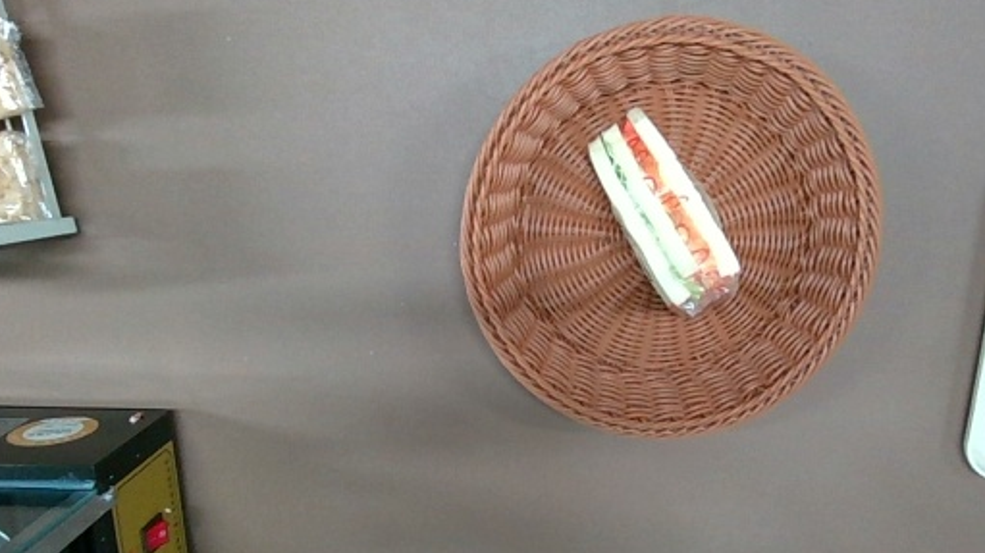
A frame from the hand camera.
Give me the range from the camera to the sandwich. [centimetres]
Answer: 47.9
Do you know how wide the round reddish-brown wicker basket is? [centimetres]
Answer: 29.0
